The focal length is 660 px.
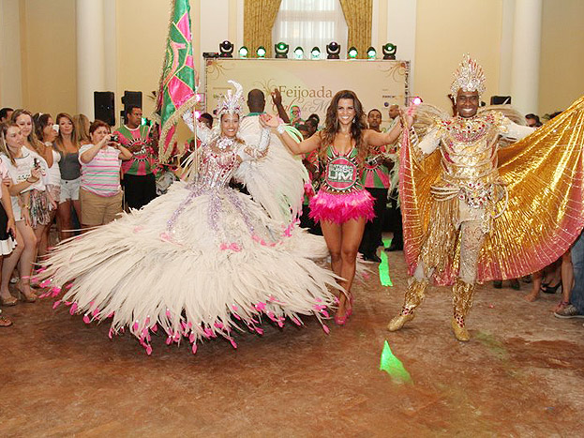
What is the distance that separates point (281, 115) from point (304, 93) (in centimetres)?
693

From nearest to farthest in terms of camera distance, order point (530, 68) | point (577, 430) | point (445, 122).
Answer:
1. point (577, 430)
2. point (445, 122)
3. point (530, 68)

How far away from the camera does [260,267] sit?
455 centimetres

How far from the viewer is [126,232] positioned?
4.82m

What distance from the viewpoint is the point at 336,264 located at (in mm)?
5197

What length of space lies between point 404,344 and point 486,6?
11.3m

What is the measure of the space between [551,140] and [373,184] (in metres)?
3.04

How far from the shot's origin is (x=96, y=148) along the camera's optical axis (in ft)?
21.3

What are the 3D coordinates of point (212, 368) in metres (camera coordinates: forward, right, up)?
(4.19, -0.51, -0.95)

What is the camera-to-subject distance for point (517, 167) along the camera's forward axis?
495 centimetres

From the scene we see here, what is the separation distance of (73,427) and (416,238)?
2.71 metres

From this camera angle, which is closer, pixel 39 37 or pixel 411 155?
pixel 411 155

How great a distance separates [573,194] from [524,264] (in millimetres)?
617

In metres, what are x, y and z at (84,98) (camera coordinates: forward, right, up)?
(12.64, -3.95, 2.31)

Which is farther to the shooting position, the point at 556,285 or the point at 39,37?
the point at 39,37

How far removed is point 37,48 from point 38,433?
13089 millimetres

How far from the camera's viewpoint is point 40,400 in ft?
12.0

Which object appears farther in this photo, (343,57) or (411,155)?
(343,57)

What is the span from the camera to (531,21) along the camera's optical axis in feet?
40.9

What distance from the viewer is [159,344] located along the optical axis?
15.2 ft

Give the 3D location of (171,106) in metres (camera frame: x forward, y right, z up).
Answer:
(5.53, -1.01, 0.94)

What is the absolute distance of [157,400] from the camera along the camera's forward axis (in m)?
3.69

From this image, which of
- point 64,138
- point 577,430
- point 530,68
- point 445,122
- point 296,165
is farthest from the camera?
point 530,68
